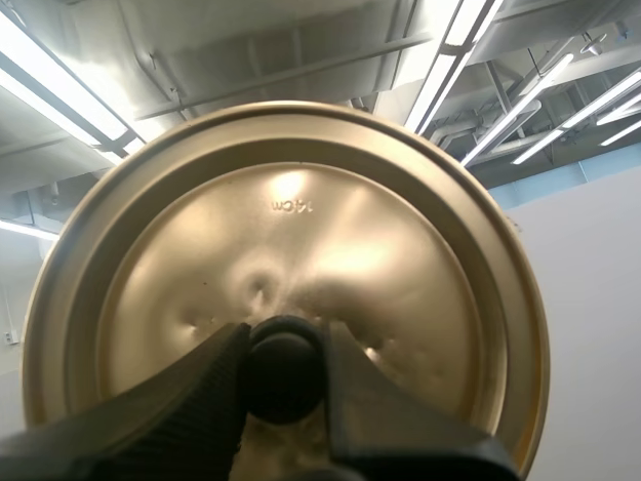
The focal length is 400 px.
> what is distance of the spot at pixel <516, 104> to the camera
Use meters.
3.435 m
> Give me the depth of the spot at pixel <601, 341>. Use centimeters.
53.8 cm
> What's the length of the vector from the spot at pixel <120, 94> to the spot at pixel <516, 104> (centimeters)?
310.9 cm
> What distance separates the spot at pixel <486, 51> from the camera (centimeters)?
245.5 cm
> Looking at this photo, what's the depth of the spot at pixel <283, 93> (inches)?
91.4 in
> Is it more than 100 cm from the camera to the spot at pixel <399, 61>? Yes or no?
yes
